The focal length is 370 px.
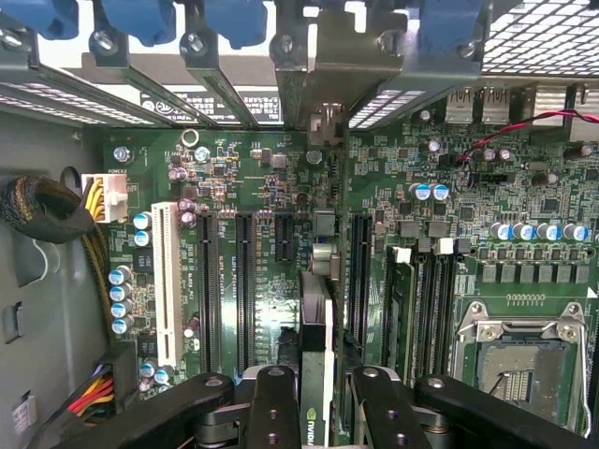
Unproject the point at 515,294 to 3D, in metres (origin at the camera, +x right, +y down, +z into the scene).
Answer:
(0.121, 0.037, 0.205)

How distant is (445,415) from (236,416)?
0.051m

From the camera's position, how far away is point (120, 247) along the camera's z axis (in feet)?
0.643

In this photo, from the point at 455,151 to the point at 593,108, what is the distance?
0.060 m

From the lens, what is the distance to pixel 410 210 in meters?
0.197

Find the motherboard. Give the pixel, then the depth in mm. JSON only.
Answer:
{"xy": [252, 188], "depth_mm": 195}

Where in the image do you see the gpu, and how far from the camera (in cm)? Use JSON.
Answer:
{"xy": [316, 345], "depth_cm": 12.4}

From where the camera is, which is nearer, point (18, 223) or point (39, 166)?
point (18, 223)

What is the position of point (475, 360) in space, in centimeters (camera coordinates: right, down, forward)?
(10.2, 7.6, 20.9)

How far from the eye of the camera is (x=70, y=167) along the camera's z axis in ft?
0.578

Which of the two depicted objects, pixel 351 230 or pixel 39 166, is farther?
pixel 351 230

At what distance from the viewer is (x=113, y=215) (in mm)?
178

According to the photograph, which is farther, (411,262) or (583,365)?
(583,365)

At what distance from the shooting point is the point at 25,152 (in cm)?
14.5

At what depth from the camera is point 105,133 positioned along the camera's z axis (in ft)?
0.617

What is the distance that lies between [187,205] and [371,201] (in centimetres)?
9.6

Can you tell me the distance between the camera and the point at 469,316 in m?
0.206

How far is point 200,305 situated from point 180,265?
2.5cm

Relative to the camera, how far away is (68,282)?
175 mm
